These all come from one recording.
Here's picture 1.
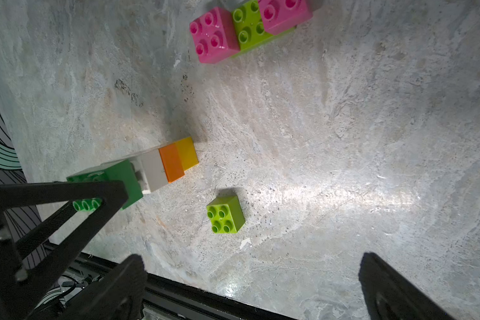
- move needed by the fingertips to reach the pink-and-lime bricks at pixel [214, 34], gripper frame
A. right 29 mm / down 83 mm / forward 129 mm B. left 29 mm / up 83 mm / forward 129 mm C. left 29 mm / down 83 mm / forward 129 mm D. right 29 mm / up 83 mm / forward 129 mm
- B. left 29 mm / up 83 mm / forward 129 mm
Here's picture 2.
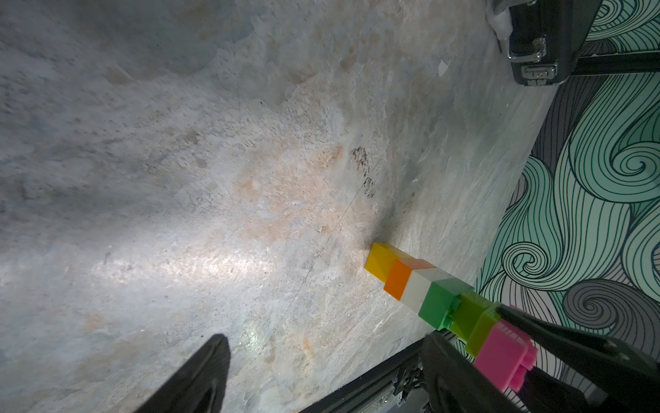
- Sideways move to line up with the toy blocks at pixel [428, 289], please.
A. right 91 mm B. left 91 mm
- A. right 91 mm
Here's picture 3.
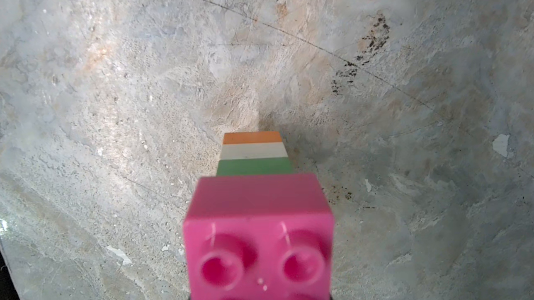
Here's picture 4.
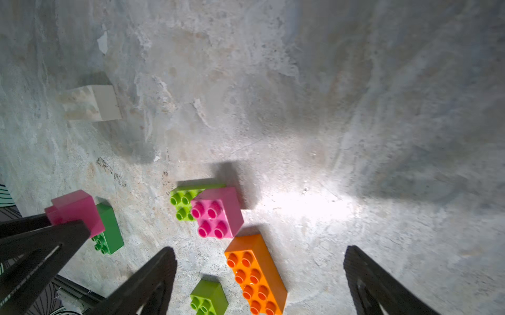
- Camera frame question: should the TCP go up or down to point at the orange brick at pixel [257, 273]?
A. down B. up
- A. down
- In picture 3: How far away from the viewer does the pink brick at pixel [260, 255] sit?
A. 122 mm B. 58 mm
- B. 58 mm
